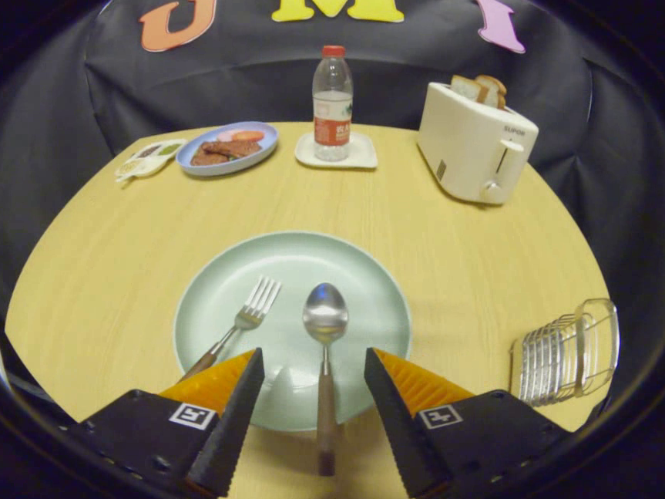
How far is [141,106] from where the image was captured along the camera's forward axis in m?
0.492

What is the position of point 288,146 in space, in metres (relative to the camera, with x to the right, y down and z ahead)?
(-0.083, -0.229, 0.440)

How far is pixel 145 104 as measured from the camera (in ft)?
1.607

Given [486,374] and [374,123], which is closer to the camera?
[486,374]

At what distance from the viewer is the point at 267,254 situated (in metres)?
0.251

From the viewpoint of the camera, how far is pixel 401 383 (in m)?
0.100

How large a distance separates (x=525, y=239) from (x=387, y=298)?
25.8 cm

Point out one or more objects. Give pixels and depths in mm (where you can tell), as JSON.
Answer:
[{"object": "black cloth wall", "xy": [49, 92]}, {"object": "cream toaster", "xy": [473, 146], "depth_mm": 258}]

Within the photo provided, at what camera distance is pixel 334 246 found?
0.247m

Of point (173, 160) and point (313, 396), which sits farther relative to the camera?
point (173, 160)

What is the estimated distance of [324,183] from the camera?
357 mm

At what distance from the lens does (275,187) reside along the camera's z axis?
0.351 meters

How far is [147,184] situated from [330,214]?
1.211ft

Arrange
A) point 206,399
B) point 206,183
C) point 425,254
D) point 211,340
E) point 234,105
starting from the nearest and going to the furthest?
point 206,399
point 211,340
point 425,254
point 206,183
point 234,105

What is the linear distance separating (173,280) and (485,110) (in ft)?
1.446

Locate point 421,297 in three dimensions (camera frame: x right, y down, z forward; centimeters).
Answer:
(8.9, 5.5, 23.4)

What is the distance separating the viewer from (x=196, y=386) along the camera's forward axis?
8.6cm

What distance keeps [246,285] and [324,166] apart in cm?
25.1
